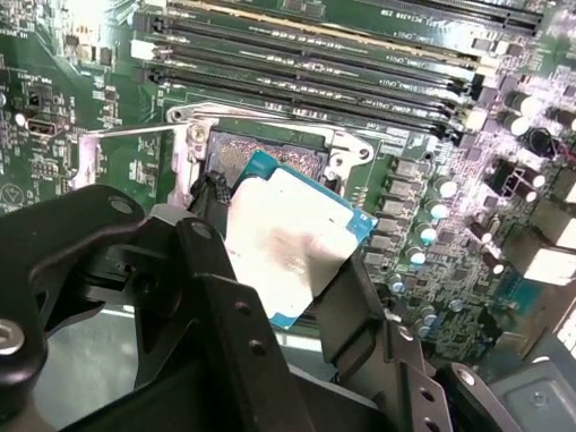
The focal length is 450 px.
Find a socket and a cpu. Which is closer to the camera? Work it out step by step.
Socket: pixel (240, 149), depth ≈ 22.3 cm
Cpu: pixel (293, 240), depth ≈ 14.9 cm
Comparison: 14.9 < 22.3
Answer: cpu
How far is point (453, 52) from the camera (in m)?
0.20
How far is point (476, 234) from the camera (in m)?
0.24
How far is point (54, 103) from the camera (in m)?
0.22
